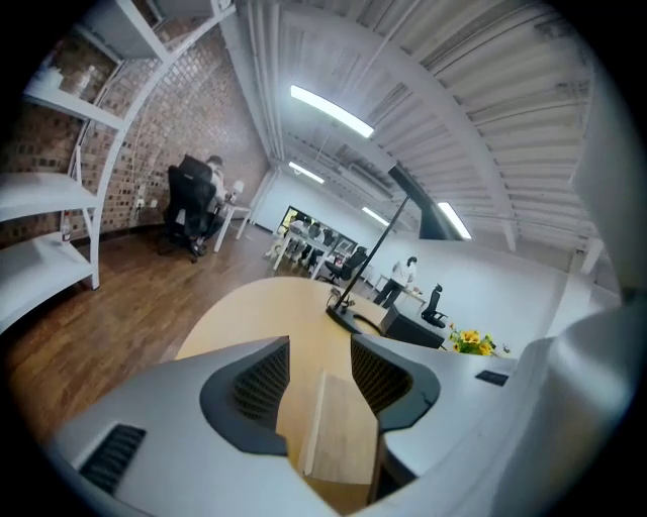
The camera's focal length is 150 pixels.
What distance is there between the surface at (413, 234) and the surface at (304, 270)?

3872mm

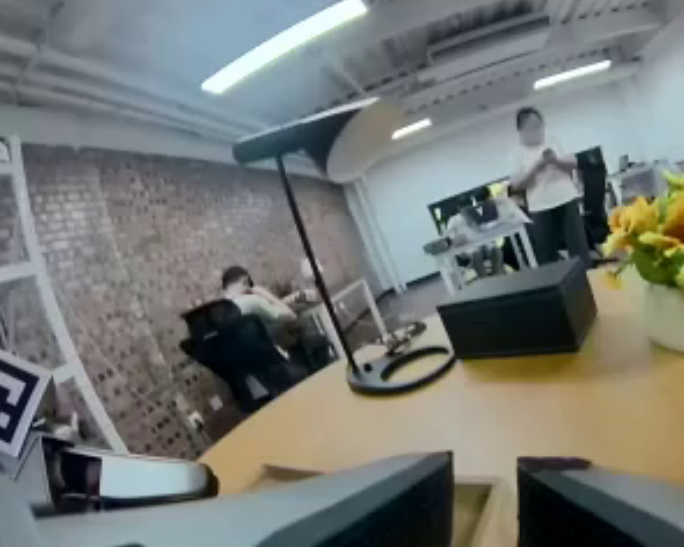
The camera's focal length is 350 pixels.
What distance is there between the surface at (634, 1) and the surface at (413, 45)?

2832mm

